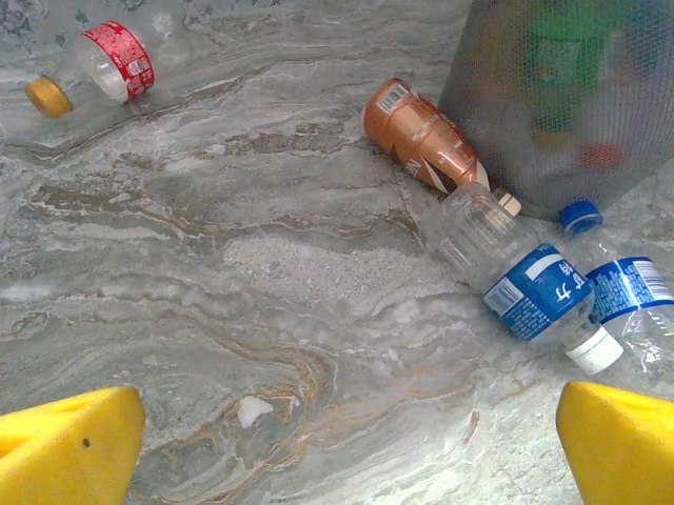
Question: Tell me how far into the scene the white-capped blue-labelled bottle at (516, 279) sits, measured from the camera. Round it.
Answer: Somewhere near 29 cm.

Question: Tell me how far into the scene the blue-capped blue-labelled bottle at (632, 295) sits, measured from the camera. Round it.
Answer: Somewhere near 30 cm.

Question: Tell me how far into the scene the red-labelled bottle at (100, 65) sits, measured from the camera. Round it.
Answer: Somewhere near 35 cm.

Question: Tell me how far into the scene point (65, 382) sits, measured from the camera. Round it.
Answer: Somewhere near 26 cm.

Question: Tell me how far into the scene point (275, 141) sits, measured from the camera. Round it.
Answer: Somewhere near 40 cm.

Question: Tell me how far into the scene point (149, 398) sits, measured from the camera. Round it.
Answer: Somewhere near 26 cm.

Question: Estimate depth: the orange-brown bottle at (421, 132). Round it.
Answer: Somewhere near 36 cm.

